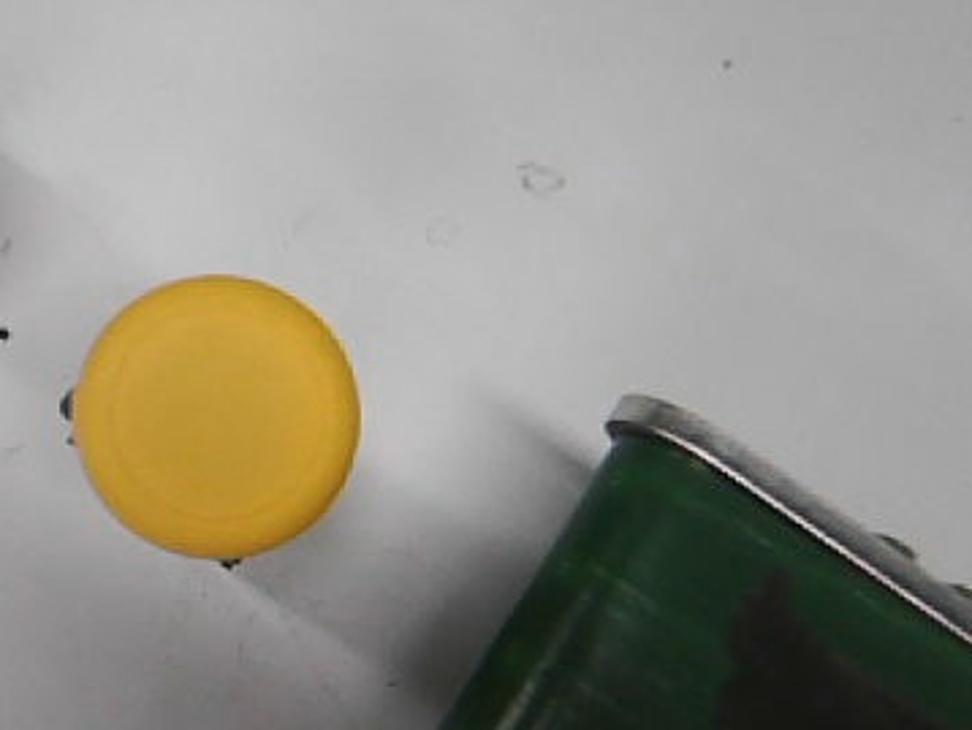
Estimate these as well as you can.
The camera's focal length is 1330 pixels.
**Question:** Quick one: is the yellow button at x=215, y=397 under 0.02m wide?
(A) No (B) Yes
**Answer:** A

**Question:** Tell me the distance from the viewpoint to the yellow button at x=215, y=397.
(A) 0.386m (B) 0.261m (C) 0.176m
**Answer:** C

